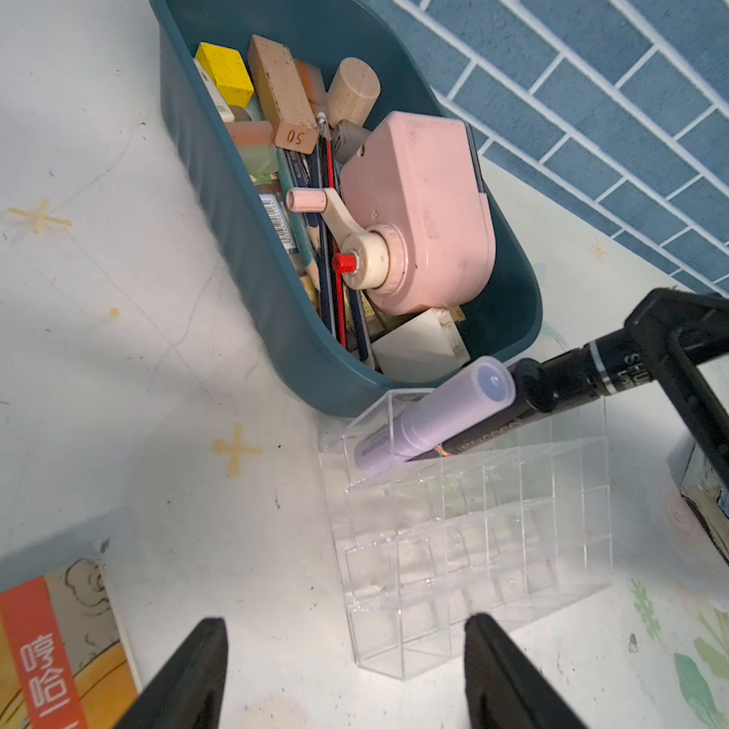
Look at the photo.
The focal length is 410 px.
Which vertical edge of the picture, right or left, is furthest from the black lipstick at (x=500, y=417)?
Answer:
Left.
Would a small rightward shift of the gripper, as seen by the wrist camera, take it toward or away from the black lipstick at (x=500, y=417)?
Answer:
Toward.
